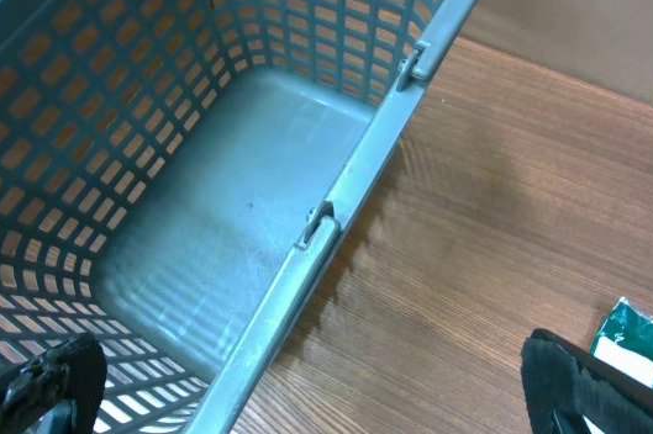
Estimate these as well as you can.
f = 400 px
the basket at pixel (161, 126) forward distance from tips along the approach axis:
367 mm
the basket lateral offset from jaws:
left: 169 mm
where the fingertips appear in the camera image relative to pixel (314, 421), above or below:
above
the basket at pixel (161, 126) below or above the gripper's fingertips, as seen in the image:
above
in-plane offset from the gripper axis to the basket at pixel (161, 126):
left: 169 mm, down: 36 mm
